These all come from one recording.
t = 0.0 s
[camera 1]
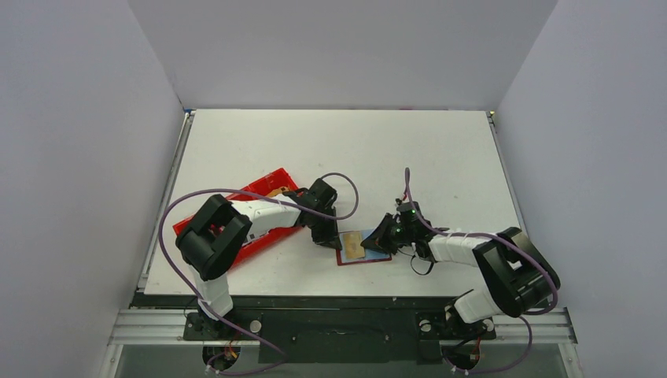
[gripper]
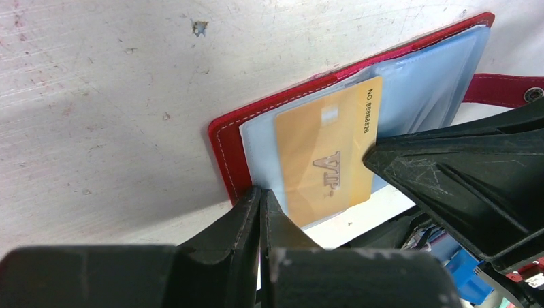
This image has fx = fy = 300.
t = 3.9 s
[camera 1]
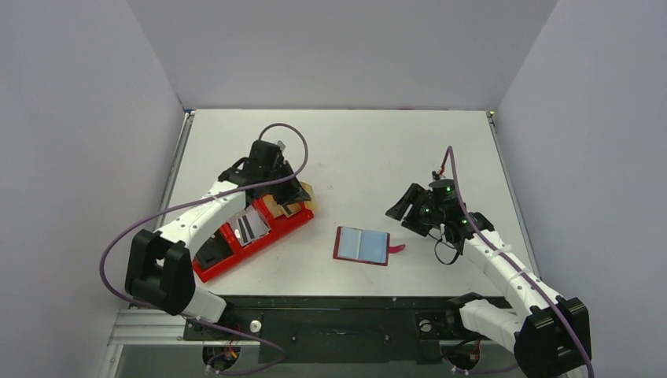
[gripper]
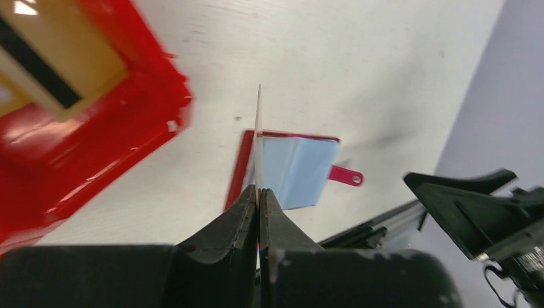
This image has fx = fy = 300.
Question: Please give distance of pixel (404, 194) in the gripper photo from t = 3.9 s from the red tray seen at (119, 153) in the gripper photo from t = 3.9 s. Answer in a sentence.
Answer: From pixel (404, 194) in the gripper photo from t = 3.9 s to the red tray seen at (119, 153) in the gripper photo from t = 3.9 s it is 59.7 cm.

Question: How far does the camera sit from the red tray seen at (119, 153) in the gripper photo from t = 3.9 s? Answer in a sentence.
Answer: The distance from the camera to the red tray seen at (119, 153) in the gripper photo from t = 3.9 s is 19.3 cm.

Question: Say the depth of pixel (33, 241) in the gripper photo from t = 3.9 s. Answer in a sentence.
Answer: Pixel (33, 241) in the gripper photo from t = 3.9 s appears at a camera distance of 17.3 cm.

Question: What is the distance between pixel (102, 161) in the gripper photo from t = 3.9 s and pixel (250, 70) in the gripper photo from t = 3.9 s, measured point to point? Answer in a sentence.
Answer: Taking depth into account, pixel (102, 161) in the gripper photo from t = 3.9 s and pixel (250, 70) in the gripper photo from t = 3.9 s are 15.0 cm apart.

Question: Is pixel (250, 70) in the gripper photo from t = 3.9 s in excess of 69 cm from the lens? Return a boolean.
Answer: False

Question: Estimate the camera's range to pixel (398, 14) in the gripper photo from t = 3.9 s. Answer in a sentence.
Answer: Pixel (398, 14) in the gripper photo from t = 3.9 s appears at a camera distance of 38.0 cm.

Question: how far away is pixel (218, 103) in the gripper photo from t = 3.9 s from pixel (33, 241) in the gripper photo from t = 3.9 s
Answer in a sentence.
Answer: Measured in 3D, the distance from pixel (33, 241) in the gripper photo from t = 3.9 s to pixel (218, 103) in the gripper photo from t = 3.9 s is 16.8 cm.

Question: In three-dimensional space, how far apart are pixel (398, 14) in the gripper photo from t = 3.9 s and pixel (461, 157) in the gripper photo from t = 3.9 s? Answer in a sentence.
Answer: A string stretched from pixel (398, 14) in the gripper photo from t = 3.9 s to pixel (461, 157) in the gripper photo from t = 3.9 s would measure 45.3 cm.

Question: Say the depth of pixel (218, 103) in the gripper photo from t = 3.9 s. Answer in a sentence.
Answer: Seen from the camera, pixel (218, 103) in the gripper photo from t = 3.9 s lies at a depth of 27.0 cm.

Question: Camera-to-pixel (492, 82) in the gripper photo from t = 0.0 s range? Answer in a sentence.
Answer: Measured from the camera, pixel (492, 82) in the gripper photo from t = 0.0 s is 18.2 cm away.

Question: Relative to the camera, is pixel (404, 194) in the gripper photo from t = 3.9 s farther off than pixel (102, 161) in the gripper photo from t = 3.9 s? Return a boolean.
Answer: True

